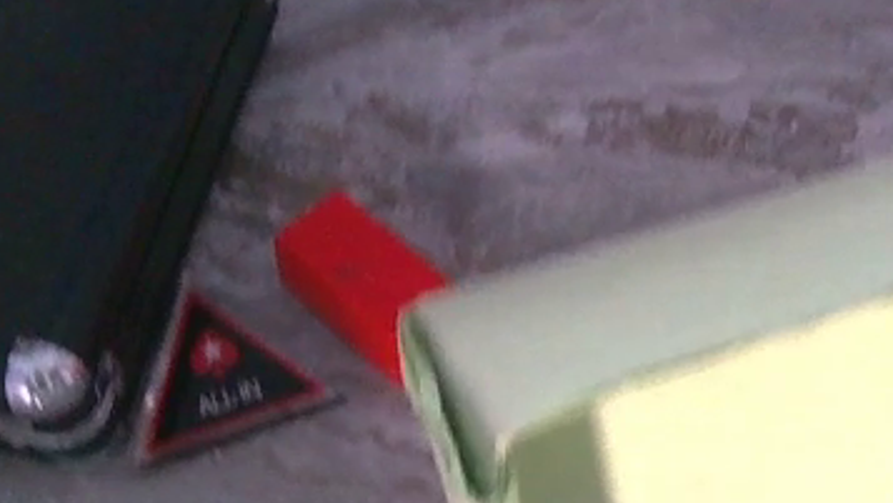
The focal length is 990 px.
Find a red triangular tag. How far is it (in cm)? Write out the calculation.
Pixel: (223, 386)
Edge pixels: (178, 454), (261, 342)
Span in the image = sqrt((261 - 178)**2 + (454 - 342)**2) = 139 px
Real span ~ 4.4 cm
Distance from the camera = focal length * real span / span in the image = 990 * 4.4 / 139 = 31.3 cm
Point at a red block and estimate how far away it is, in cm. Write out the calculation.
Pixel: (346, 264)
Edge pixels: (328, 323), (399, 239)
Span in the image = sqrt((399 - 328)**2 + (323 - 239)**2) = 110 px
Real span ~ 3.7 cm
Distance from the camera = focal length * real span / span in the image = 990 * 3.7 / 110 = 33.3 cm
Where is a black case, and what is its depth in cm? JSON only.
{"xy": [18, 31], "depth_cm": 29.7}
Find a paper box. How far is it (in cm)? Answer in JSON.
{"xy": [746, 436], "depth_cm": 15.5}
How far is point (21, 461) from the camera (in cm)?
30.1
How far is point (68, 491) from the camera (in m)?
0.300
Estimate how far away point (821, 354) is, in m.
0.153
